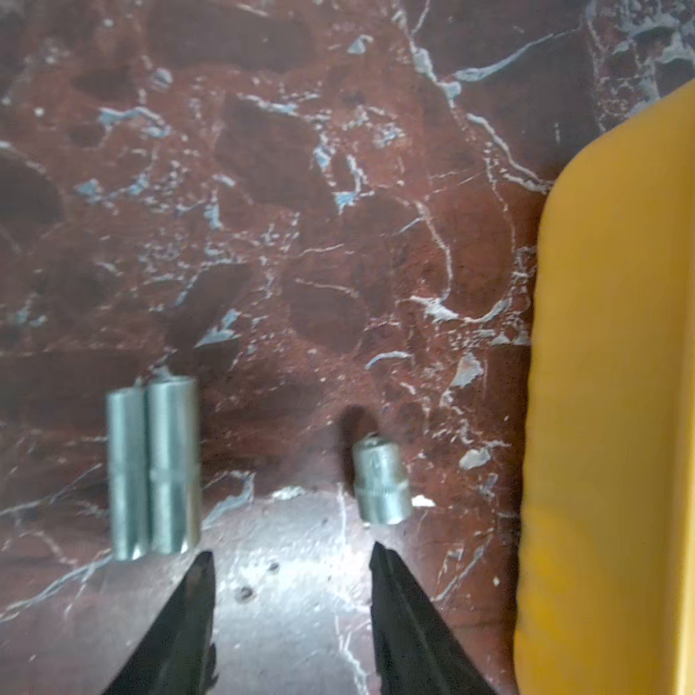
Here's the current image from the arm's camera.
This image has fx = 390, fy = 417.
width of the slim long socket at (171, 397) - 1.4 centimetres
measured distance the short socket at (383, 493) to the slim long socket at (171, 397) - 7.5 centimetres
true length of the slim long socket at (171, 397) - 4.8 centimetres
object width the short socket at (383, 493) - 1.7 centimetres
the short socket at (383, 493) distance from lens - 13.1 centimetres
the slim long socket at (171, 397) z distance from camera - 11.2 centimetres
